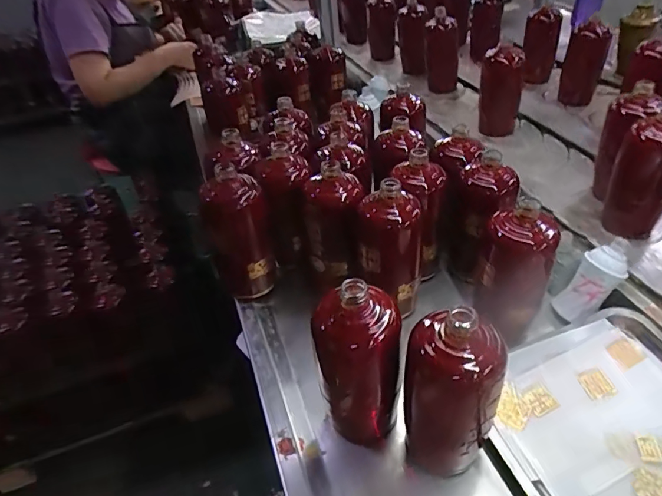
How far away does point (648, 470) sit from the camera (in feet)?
1.354

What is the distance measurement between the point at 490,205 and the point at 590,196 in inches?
11.88

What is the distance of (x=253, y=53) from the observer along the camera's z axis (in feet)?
3.542

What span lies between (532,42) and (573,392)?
0.963 meters

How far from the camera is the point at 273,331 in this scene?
620 millimetres

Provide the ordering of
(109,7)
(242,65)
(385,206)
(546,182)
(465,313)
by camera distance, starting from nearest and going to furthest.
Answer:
(465,313), (385,206), (546,182), (242,65), (109,7)

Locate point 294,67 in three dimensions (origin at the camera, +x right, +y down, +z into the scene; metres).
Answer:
(-0.079, -0.399, 1.009)

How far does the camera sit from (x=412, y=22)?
122.3 centimetres

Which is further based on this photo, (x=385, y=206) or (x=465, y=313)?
(x=385, y=206)

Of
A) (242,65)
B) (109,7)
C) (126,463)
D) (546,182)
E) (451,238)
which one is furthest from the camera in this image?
(109,7)

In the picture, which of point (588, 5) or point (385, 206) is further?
point (588, 5)

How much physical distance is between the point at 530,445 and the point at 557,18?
1.064 m

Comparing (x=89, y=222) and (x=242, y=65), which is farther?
(x=89, y=222)

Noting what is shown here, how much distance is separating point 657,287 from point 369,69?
110.2 cm

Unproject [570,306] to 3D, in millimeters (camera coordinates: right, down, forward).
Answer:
(315, 77, 568)

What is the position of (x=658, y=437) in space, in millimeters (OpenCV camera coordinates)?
(334, 194, 434)

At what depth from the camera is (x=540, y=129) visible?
0.974 metres

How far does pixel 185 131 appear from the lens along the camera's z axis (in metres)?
1.252

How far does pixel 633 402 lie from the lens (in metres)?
0.465

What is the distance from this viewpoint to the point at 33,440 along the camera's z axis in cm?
113.2

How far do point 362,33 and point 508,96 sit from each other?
104.0 centimetres

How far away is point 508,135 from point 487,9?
584 millimetres

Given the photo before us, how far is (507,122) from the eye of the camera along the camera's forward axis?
0.954 m
